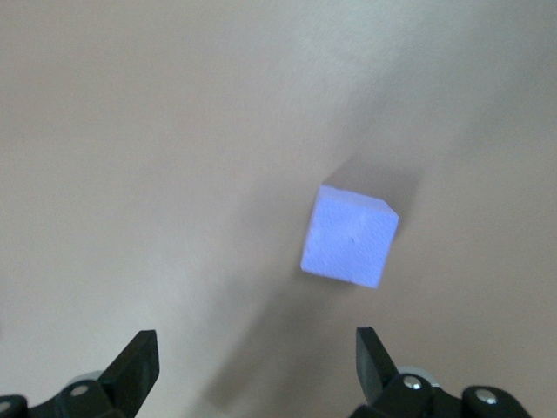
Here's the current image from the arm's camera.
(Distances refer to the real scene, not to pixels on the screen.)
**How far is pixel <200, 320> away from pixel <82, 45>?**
10.9 in

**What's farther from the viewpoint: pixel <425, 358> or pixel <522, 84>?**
Pixel <425, 358>

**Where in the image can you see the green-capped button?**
Green-capped button not found

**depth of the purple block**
9.6 in

